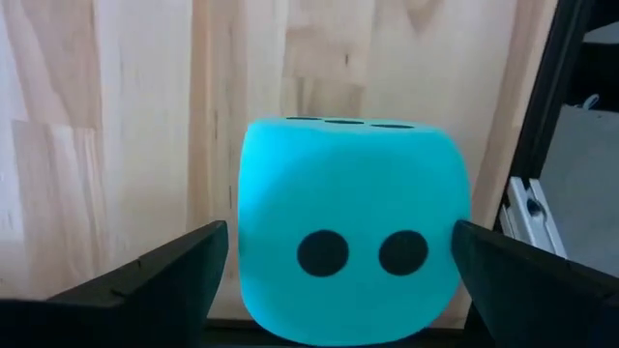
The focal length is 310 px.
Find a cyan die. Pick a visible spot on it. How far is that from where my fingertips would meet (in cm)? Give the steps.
Where the fingertips would meet: pixel (341, 231), depth ≈ 11.0 cm
Cyan die: pixel (355, 196), depth ≈ 9.7 cm
Ahead = object depth - fingertip depth = 9.7 - 11.0 = -1.3 cm
Right of the fingertips ≈ 0.3 cm
Down from the fingertips ≈ -1.3 cm
Total distance = √(ahead² + right² + down²) = √((-1.3)² + 0.3² + (-1.3)²) = 1.9 cm
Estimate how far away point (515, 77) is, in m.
0.163
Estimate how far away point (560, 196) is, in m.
0.575
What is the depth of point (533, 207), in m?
0.179
